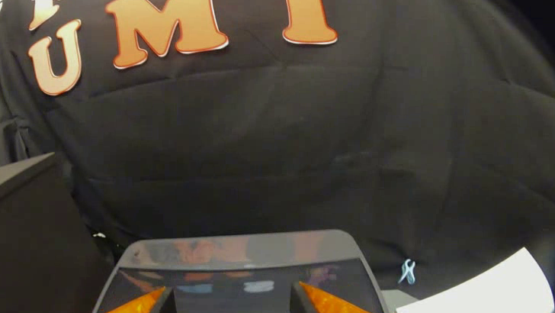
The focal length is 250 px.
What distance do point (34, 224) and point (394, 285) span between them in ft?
4.635

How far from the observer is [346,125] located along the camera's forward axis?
79.4cm

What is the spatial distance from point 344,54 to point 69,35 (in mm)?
972

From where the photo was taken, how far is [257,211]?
0.883 meters

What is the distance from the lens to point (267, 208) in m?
0.881

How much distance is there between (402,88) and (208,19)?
0.675m

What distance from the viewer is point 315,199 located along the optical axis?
88.2 centimetres

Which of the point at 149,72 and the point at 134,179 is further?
the point at 134,179

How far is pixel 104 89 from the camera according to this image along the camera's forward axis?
0.661m

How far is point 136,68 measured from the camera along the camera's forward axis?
0.650 meters

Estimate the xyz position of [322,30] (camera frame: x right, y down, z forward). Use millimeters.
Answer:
(161, -461, 676)

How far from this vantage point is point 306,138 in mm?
797

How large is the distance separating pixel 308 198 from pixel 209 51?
66.1 centimetres

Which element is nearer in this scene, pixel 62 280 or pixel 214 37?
pixel 62 280

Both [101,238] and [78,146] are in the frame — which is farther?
[101,238]

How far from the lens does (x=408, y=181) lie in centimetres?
85.0

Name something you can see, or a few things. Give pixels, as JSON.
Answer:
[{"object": "white sheet", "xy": [477, 312]}, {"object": "washer", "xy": [233, 266]}]

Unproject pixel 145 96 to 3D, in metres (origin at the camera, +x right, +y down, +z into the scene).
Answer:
(-0.414, -0.239, 0.693)
